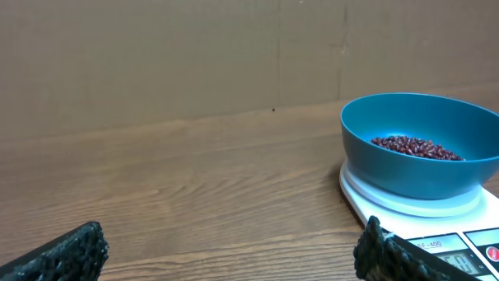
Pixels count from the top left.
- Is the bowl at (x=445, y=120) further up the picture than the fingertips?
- Yes.
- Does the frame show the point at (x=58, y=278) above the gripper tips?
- No.
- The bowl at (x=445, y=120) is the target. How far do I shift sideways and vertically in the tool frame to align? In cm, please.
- It's 26.9 cm right and 5.3 cm down in the gripper's frame.
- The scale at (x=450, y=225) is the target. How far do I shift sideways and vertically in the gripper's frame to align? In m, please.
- Shift 0.218 m right and 0.122 m down.
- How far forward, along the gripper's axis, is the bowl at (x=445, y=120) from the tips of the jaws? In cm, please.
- About 25.0 cm along the axis.
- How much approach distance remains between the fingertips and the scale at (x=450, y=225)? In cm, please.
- Still 13.5 cm.
